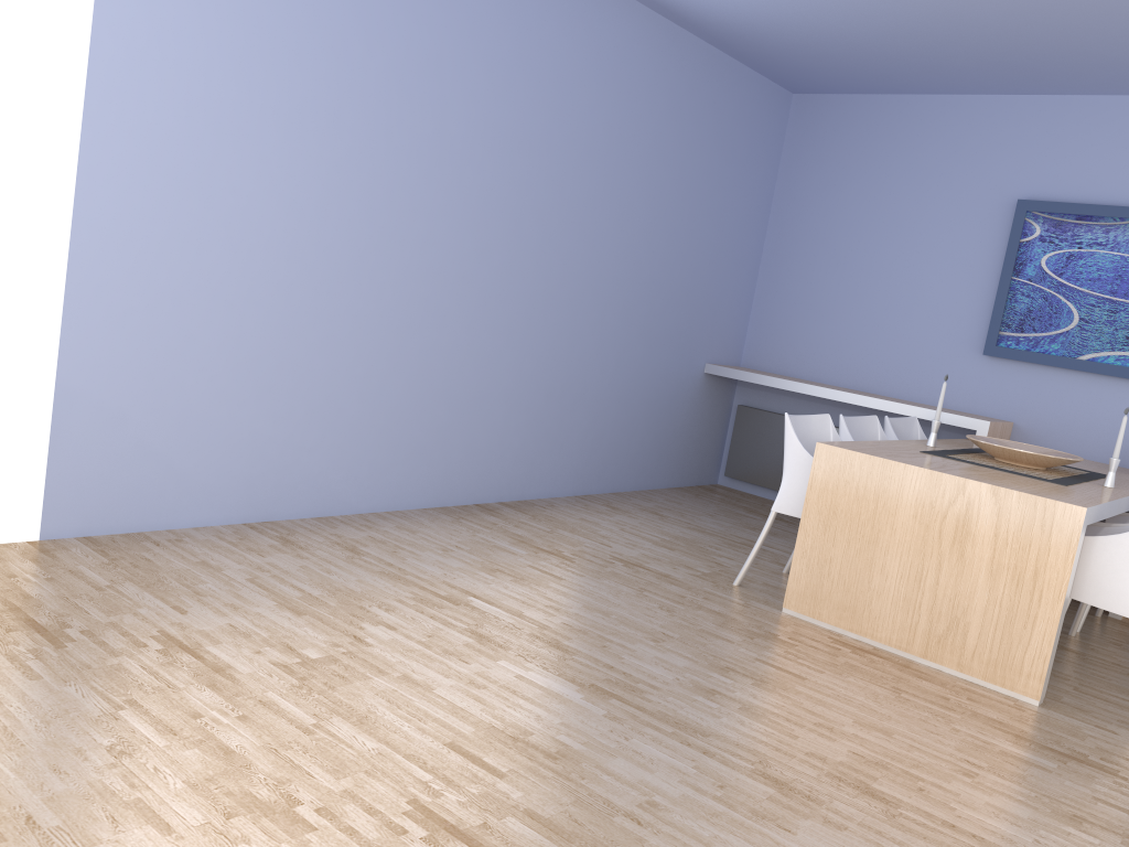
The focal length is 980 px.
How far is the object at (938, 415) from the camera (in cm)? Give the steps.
Opposite edges: (947, 377), (930, 446)
True size ≈ 33.7 cm
Size in pixels = sqrt((947 - 930)^2 + (446 - 377)^2) = 71 px
Depth = focal length * true size / size in pixels = 980 * 33.7 / 71 = 465.2 cm
